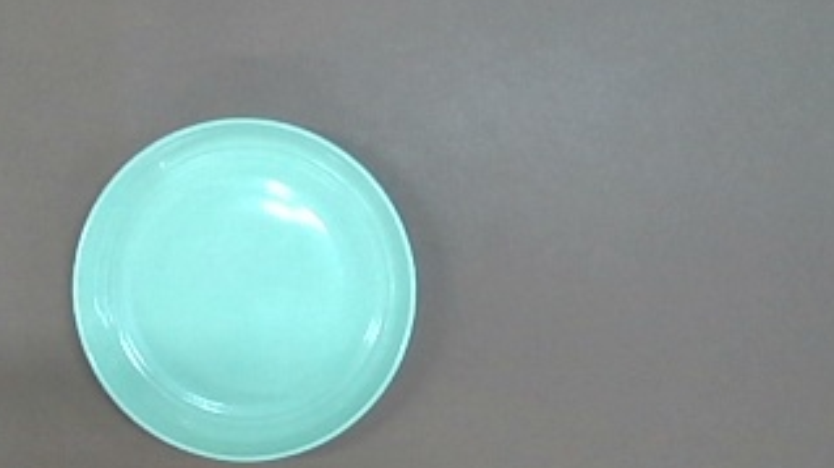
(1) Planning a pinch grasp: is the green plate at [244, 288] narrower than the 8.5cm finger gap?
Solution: No
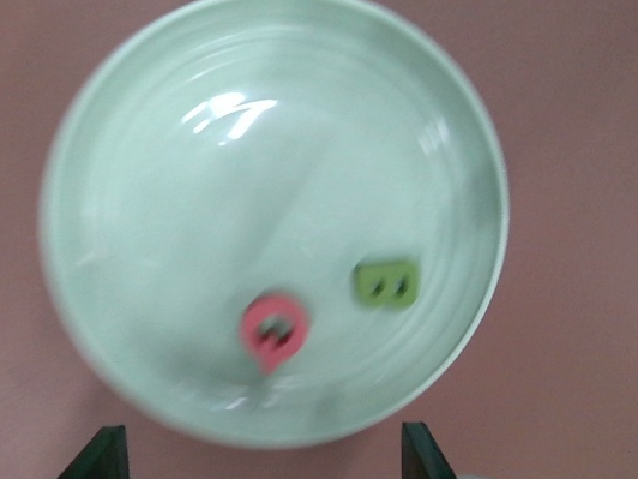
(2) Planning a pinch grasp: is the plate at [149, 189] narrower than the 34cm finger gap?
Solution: Yes
